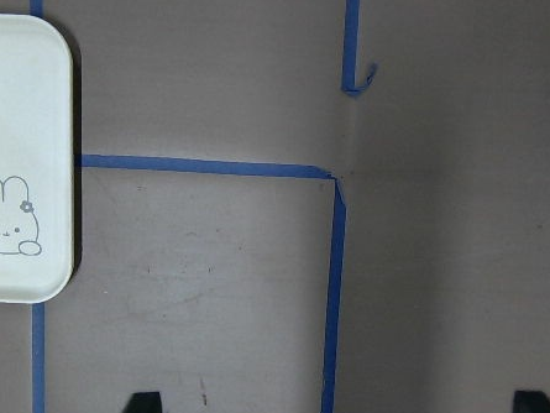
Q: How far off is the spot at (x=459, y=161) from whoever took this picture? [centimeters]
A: roughly 44.5 cm
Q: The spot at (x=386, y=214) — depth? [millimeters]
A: roughly 454 mm
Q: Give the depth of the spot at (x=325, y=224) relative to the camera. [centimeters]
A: roughly 45.7 cm
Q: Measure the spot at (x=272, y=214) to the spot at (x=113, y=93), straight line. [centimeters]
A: roughly 15.5 cm
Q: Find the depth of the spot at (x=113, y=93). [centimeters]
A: roughly 44.8 cm
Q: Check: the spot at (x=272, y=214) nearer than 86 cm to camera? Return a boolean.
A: true
